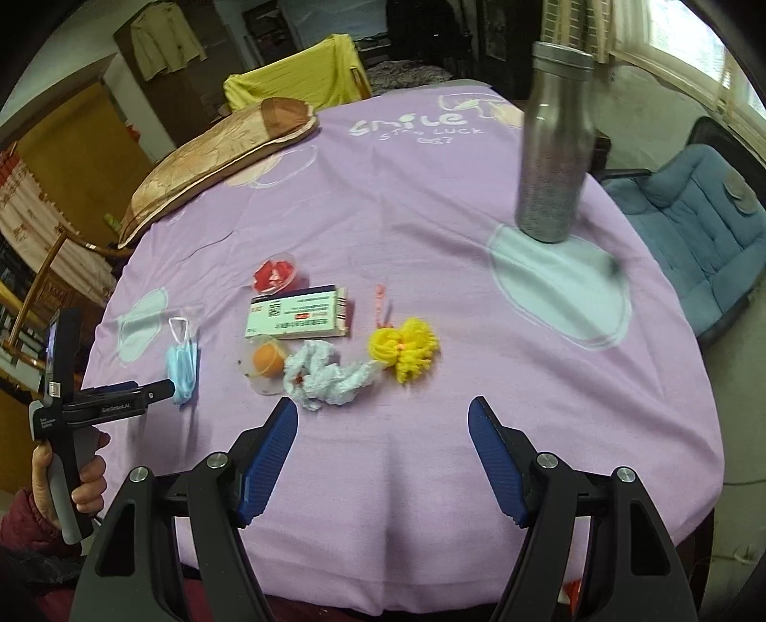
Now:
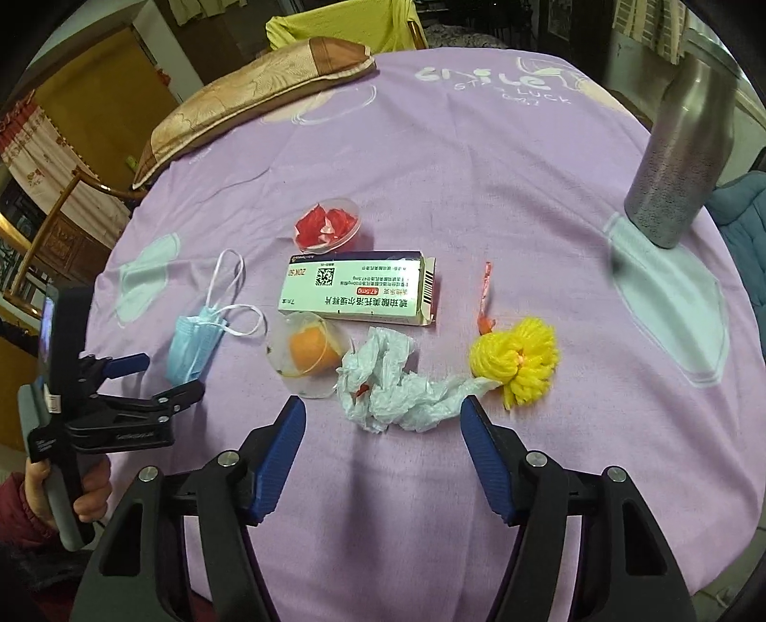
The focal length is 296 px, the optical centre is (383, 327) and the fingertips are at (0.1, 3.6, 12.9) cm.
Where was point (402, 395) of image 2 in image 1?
[321, 377]
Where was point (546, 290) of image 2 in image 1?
[434, 297]
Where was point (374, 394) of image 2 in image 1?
[304, 380]
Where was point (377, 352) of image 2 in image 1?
[307, 353]
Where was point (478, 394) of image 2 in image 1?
[373, 372]
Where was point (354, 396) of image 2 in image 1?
[294, 383]
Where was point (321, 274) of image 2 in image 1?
[271, 309]
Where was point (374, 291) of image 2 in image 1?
[306, 315]
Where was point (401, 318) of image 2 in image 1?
[325, 332]
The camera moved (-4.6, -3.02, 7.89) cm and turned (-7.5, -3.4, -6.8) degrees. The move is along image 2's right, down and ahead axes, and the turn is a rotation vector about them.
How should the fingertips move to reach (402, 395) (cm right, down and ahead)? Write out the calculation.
In image 1: (321, 377)
Lens distortion: small
Corrected for the turn = (321, 377) rotated by (7.5, 3.4, 6.8) degrees = (337, 331)
Shift in x = 337 - 402 = -65 px
Pixels from centre = 337 - 383 = -46 px
Depth = (focal length · move right - pixels from centre · move ahead) / shift = (296 · (-4.6) - (-46) · 7.89) / (-65) = (-1361.6 - (-362.94)) / (-65) = -998.66 / (-65) = 15.4 cm
Right of the camera = (x - centre x) · depth / focal length = (402 - 383) · 15.4 / 296 = 1.0 cm
Down from the camera = (y - centre y) · depth / focal length = (395 - 327) · 15.4 / 296 = 3.5 cm
Offset = (right, down, depth) - fingertips = (1.0, 3.5, 15.4) - (0.1, 3.6, 12.9) = (0.9, -0.1, 2.5) cm
If I closed now, would that point be between the fingertips? no
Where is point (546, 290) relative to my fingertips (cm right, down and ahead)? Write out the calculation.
In image 1: (434, 297)
Lens distortion: too large to triangulate
Estimated depth ≈ 18.3 cm
Right of the camera ≈ 11.4 cm
Down from the camera ≈ -2.6 cm
Offset = (right, down, depth) - fingertips = (11.4, -2.6, 18.3) - (0.1, 3.6, 12.9) = (11.3, -6.2, 5.4) cm
If I closed now, would that point be between the fingertips? no
